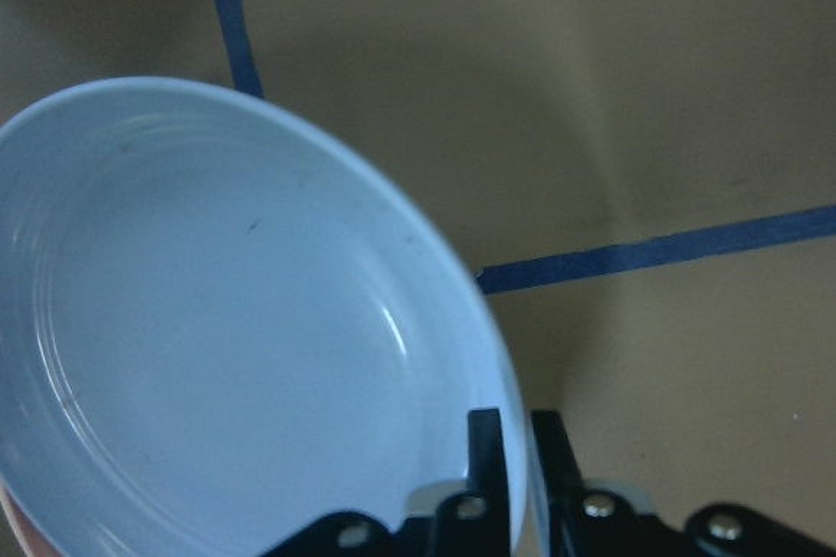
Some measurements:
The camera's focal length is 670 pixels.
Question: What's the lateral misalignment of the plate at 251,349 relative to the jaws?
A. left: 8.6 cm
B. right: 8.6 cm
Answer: A

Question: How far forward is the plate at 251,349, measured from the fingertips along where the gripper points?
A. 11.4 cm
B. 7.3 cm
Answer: B

